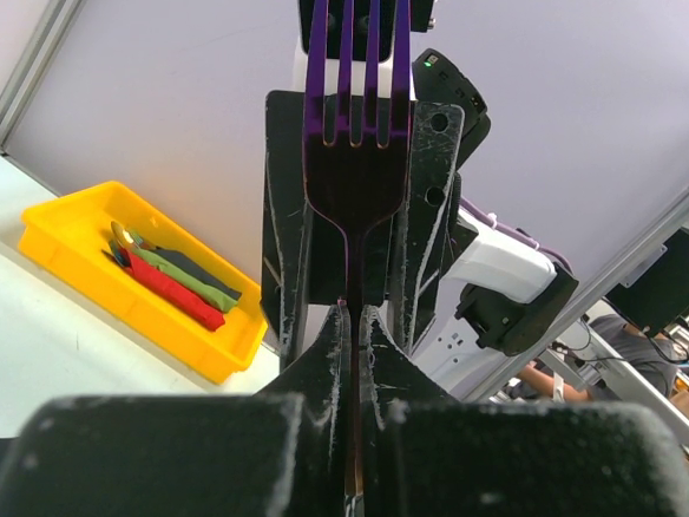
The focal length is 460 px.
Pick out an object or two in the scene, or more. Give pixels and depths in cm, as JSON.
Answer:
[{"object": "green roll", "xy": [184, 277], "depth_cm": 81.3}]

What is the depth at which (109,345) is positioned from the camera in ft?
2.056

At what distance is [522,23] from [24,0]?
781 millimetres

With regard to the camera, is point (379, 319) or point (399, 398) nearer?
point (399, 398)

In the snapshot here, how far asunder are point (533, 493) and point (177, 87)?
899 millimetres

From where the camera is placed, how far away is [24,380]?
511mm

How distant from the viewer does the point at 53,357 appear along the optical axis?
0.557m

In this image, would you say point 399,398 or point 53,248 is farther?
point 53,248

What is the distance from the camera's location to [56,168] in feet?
2.841

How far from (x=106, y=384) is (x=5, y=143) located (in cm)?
55.9

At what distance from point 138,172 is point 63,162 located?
139 millimetres

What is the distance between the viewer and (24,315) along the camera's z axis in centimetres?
57.4

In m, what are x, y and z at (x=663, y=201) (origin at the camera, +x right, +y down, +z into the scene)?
(0.595, -0.107, 0.831)

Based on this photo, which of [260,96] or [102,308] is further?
[260,96]

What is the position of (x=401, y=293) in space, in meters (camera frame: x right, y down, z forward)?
(0.022, 0.013, 0.173)

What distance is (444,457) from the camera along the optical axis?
3.1 centimetres

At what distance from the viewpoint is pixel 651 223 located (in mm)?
847

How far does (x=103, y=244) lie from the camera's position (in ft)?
2.538
